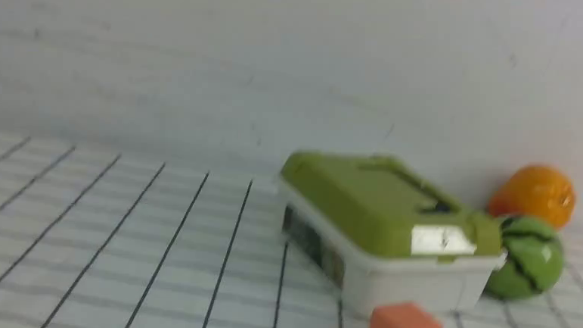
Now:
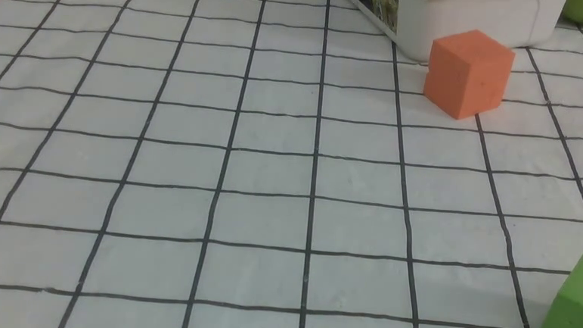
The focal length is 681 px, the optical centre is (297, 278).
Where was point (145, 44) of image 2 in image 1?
[117, 283]
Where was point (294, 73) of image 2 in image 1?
[250, 318]
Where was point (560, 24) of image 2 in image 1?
[484, 297]
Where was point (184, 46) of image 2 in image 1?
[152, 287]
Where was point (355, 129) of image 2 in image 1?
out of view
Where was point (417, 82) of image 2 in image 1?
out of view
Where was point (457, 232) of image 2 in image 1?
out of view
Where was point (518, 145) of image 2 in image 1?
out of view
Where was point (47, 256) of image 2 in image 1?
out of view
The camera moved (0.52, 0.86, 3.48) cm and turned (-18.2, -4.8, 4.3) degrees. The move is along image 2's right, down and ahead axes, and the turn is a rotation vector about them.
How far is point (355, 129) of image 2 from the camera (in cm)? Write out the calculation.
Same point in image 1: out of view, so can't triangulate
Depth by eye ≈ 40.9 cm
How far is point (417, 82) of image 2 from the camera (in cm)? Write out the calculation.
Same point in image 1: out of view, so can't triangulate
Depth by eye ≈ 45.9 cm
